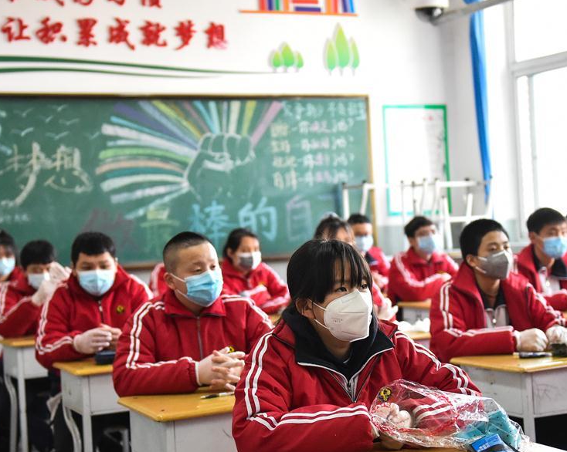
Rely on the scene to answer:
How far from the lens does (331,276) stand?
2.09 metres

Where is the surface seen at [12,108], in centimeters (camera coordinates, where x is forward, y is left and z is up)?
(609, 189, 82)

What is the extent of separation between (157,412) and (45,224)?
3.95 metres

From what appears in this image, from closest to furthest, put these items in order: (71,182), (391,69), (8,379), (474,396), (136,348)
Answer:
(474,396)
(136,348)
(8,379)
(71,182)
(391,69)

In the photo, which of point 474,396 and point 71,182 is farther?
point 71,182

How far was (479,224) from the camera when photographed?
143 inches

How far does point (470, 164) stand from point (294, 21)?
78.4 inches

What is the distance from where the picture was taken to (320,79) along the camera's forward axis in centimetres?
719

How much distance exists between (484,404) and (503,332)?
1373mm

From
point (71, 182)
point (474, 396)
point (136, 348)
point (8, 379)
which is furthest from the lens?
point (71, 182)

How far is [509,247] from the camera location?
3580mm

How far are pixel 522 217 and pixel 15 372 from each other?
481 cm

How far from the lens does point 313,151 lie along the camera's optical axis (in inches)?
280

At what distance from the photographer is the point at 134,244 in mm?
6444

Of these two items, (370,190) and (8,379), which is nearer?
(8,379)

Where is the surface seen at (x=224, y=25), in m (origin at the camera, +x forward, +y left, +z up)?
(6.81, 0.46, 1.56)

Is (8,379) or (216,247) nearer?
(8,379)

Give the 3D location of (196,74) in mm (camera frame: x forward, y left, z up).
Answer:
(6702, 665, 1161)

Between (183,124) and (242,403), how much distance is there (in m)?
4.84

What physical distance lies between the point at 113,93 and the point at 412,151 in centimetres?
267

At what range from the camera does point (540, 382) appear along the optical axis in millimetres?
2936

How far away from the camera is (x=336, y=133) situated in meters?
7.22

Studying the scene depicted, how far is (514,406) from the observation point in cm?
296
